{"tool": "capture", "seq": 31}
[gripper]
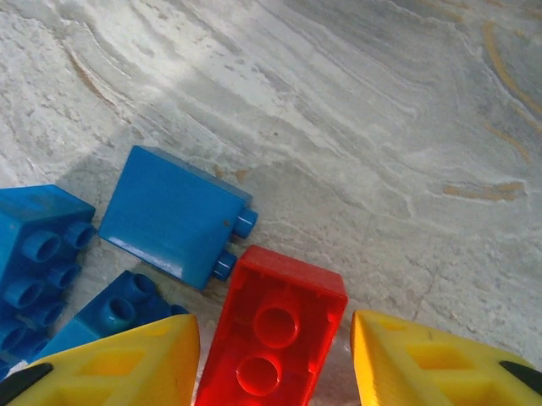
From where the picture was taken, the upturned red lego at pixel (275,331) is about 4 inches away.
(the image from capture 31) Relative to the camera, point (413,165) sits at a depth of 4 inches.
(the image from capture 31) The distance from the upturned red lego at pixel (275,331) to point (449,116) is 3 inches.
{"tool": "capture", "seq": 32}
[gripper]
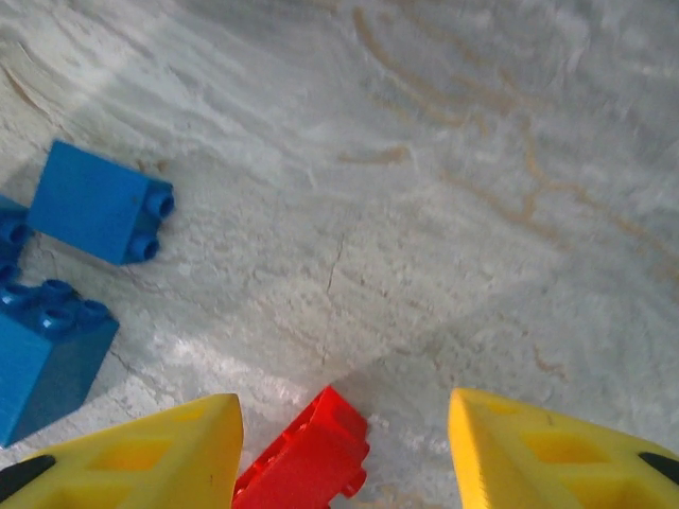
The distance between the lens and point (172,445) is 3 inches.
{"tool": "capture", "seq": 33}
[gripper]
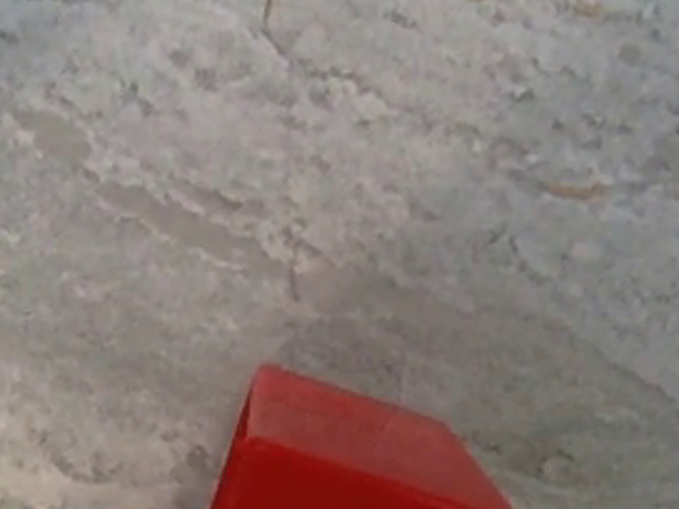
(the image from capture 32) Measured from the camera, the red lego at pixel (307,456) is 5 inches away.
